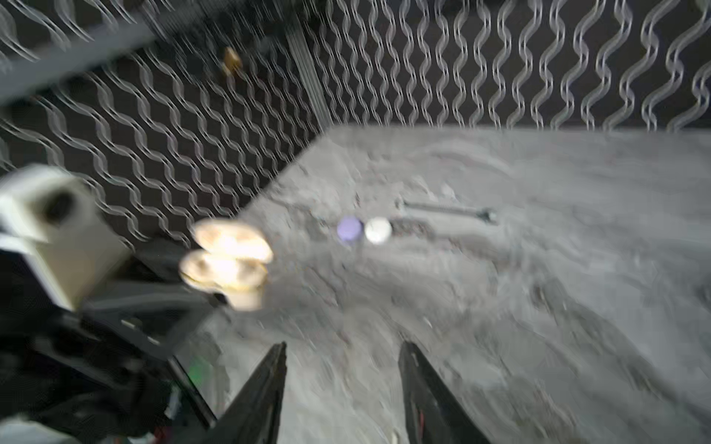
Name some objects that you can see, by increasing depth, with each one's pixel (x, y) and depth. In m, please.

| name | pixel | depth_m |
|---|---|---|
| white round object | [377, 230] | 0.442 |
| purple round object | [349, 228] | 0.472 |

